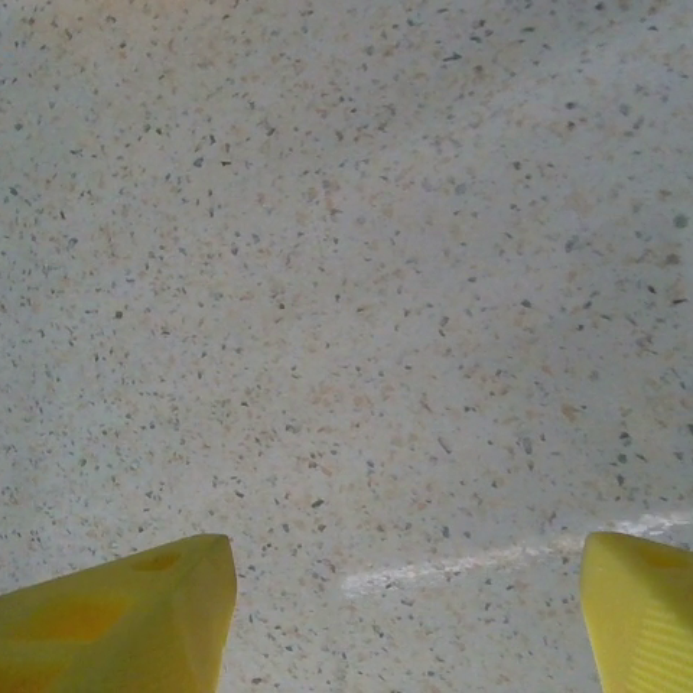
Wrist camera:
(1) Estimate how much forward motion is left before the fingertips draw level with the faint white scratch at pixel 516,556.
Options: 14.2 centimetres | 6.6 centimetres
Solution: 6.6 centimetres
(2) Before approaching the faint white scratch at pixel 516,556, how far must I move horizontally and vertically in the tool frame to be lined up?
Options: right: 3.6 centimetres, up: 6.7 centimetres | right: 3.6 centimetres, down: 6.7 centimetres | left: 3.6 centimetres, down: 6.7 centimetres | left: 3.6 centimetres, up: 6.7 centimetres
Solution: right: 3.6 centimetres, down: 6.7 centimetres
